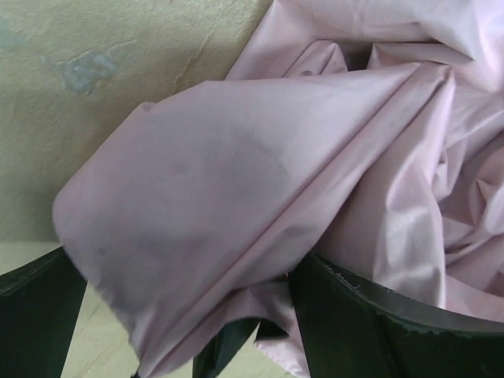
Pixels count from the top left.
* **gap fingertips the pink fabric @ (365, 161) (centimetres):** 8
